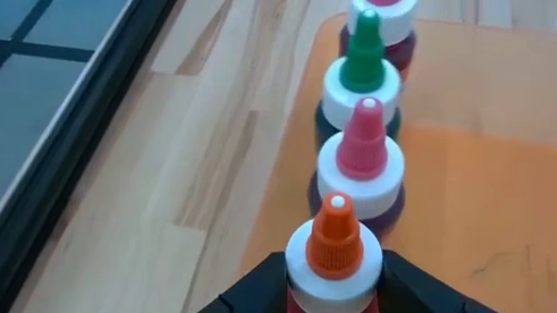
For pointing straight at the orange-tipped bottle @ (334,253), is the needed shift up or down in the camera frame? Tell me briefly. Up, in its own frame.
